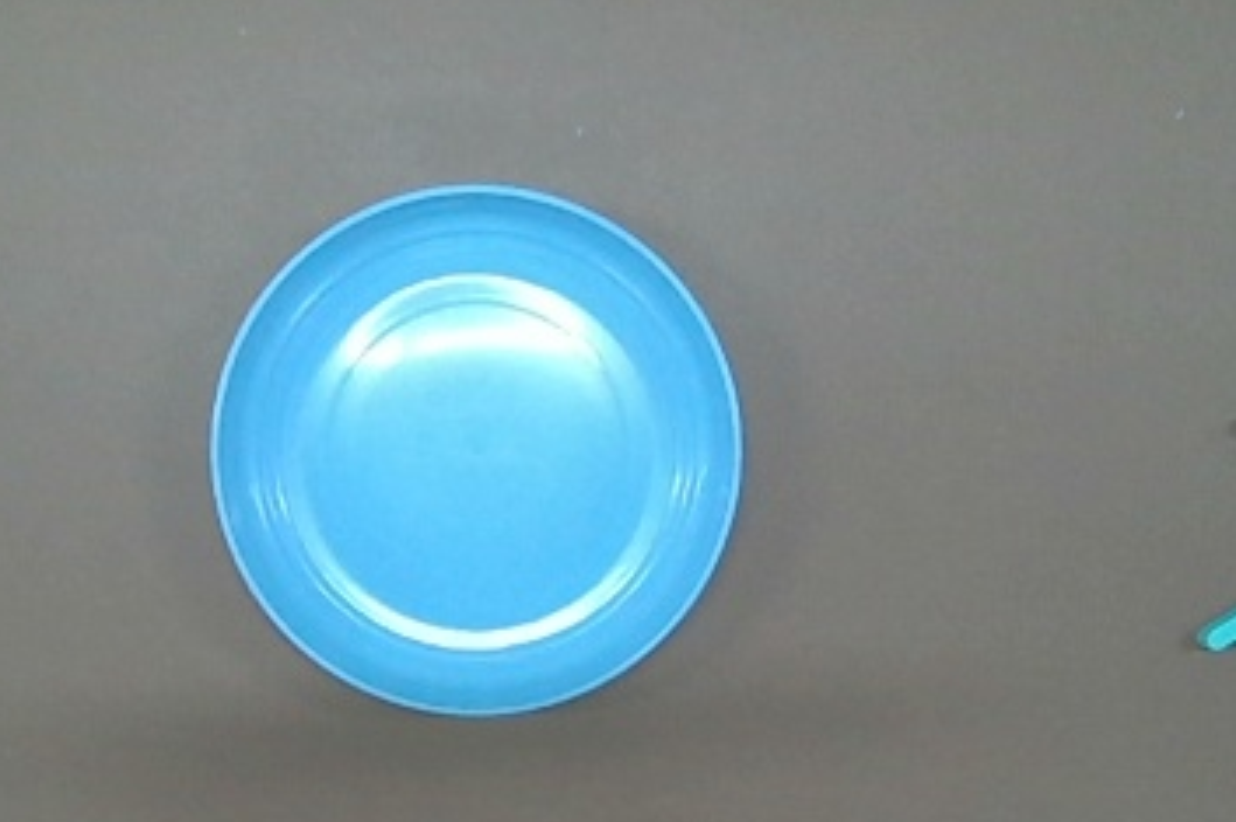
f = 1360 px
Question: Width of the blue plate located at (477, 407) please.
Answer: 19.8 centimetres

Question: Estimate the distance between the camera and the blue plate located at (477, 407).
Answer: 52.0 centimetres

